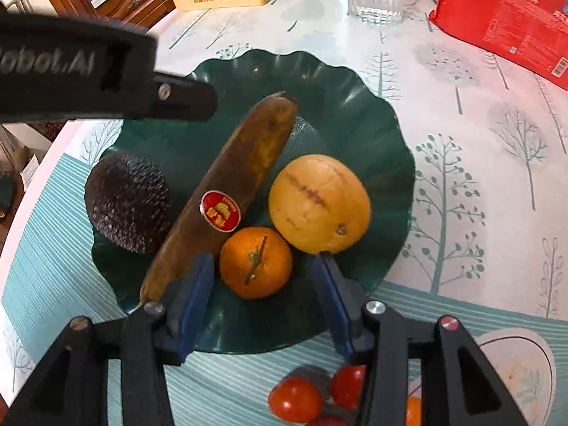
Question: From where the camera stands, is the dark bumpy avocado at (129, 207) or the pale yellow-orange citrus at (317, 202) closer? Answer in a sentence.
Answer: Of the dark bumpy avocado at (129, 207) and the pale yellow-orange citrus at (317, 202), the shallower in depth is the pale yellow-orange citrus.

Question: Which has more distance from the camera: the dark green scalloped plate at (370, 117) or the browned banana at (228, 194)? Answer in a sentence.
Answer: Of the two, the browned banana at (228, 194) and the dark green scalloped plate at (370, 117), the farther is the dark green scalloped plate.

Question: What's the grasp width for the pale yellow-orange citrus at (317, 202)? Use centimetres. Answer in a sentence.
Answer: For the pale yellow-orange citrus at (317, 202), the width is 5.5 cm.

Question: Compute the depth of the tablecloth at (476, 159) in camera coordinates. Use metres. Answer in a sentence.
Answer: The depth of the tablecloth at (476, 159) is 0.162 m.

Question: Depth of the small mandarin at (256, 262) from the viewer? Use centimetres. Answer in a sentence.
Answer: The camera sees the small mandarin at (256, 262) at a depth of 12.6 cm.

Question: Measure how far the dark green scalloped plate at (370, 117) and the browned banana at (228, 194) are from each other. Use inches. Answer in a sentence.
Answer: The dark green scalloped plate at (370, 117) and the browned banana at (228, 194) are 4.5 in apart.

